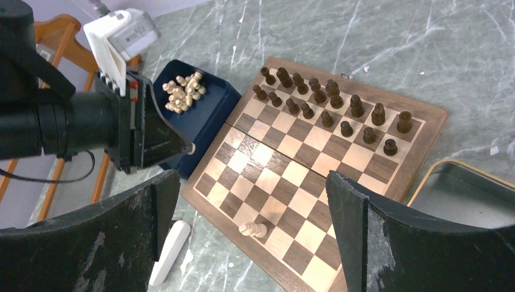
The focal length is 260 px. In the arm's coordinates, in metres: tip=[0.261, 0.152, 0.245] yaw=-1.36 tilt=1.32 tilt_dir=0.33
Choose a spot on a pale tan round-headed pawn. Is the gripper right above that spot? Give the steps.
Pale tan round-headed pawn: pixel (251, 229)
Where the gripper would land: (333, 227)
Gap right in the image ≈ -0.086 m
Gap up in the image ≈ -0.006 m
Image right, in the arm's axes = (cos(yaw), sin(yaw)) = (cos(-1.36), sin(-1.36)) = (0.209, -0.978)
Image up, in the arm's axes = (-sin(yaw), cos(yaw)) = (0.978, 0.209)
Move = gap right * image right + gap up * image up = -0.086 * (0.209, -0.978) + (-0.006) * (0.978, 0.209) = (-0.024, 0.083) m
Target = tip + move = (0.261, 0.152) + (-0.024, 0.083) = (0.237, 0.235) m
Distance to move = sqrt((-0.024)^2 + 0.083^2) = 0.086 m
Lined up (within 0.02 m)? 0.086 >= 0.02, so no
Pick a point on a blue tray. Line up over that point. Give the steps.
Blue tray: pixel (213, 115)
Where the gripper would land: (333, 227)
Gap right in the image ≈ -0.164 m
Gap up in the image ≈ 0.178 m
Image right, in the arm's axes = (cos(yaw), sin(yaw)) = (cos(-1.36), sin(-1.36)) = (0.209, -0.978)
Image up, in the arm's axes = (-sin(yaw), cos(yaw)) = (0.978, 0.209)
Move = gap right * image right + gap up * image up = -0.164 * (0.209, -0.978) + 0.178 * (0.978, 0.209) = (0.140, 0.198) m
Target = tip + move = (0.261, 0.152) + (0.140, 0.198) = (0.401, 0.350) m
Distance to move = sqrt(0.140^2 + 0.198^2) = 0.242 m
Lined up to begin with (within 0.02 m)? 0.242 >= 0.02, so no
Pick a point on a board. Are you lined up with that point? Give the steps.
Board: pixel (267, 135)
Where the gripper would land: (333, 227)
Gap right in the image ≈ -0.081 m
Gap up in the image ≈ 0.138 m
Image right, in the arm's axes = (cos(yaw), sin(yaw)) = (cos(-1.36), sin(-1.36)) = (0.209, -0.978)
Image up, in the arm's axes = (-sin(yaw), cos(yaw)) = (0.978, 0.209)
Move = gap right * image right + gap up * image up = -0.081 * (0.209, -0.978) + 0.138 * (0.978, 0.209) = (0.118, 0.108) m
Target = tip + move = (0.261, 0.152) + (0.118, 0.108) = (0.379, 0.260) m
Distance to move = sqrt(0.118^2 + 0.108^2) = 0.160 m
Lined up (within 0.02 m)? 0.160 >= 0.02, so no
